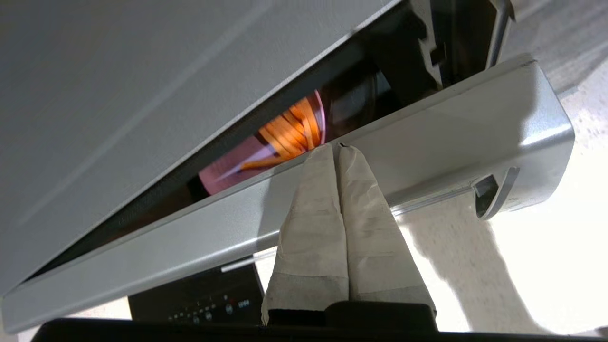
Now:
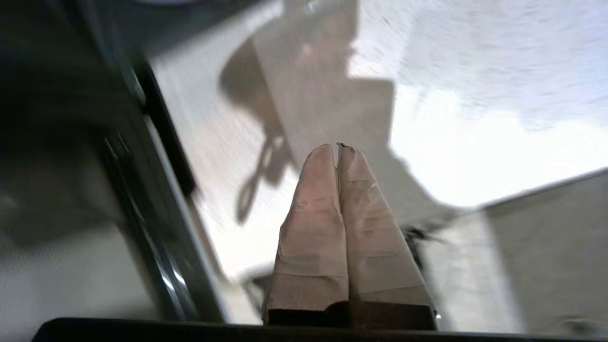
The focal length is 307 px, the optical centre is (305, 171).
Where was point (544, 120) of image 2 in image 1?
[535, 274]
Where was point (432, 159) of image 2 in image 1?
[443, 301]
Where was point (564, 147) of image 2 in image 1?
[560, 298]
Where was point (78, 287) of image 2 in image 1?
out of view
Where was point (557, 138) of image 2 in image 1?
[551, 289]
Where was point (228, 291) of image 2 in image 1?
out of view
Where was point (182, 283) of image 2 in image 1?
out of view
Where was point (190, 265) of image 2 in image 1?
out of view
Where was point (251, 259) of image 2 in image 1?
out of view
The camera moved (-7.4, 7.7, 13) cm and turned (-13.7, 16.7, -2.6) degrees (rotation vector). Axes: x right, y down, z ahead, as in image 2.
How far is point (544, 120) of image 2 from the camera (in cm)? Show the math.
Same point in image 1: (535, 274)
Lens distortion: small
Corrected for the turn = (535, 274) rotated by (13.7, -16.7, 2.6) degrees = (408, 194)
Disparity in x = 408 - 544 = -136 px
Pixels from centre = 408 - 305 = 103 px
Depth = (focal length · move right - pixels from centre · move ahead) / disparity = (307 · (-7.4) - 103 · 13) / (-136) = (-2271.8 - 1339) / (-136) = -3610.8 / (-136) = 26.6 cm
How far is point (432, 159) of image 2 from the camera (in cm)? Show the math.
Same point in image 1: (443, 301)
Lens distortion: small
Corrected for the turn = (443, 301) rotated by (13.7, -16.7, 2.6) degrees = (336, 218)
Disparity in x = 336 - 432 = -96 px
Pixels from centre = 336 - 305 = 31 px
Depth = (focal length · move right - pixels from centre · move ahead) / disparity = (307 · (-7.4) - 31 · 13) / (-96) = (-2271.8 - 403) / (-96) = -2674.8 / (-96) = 27.9 cm
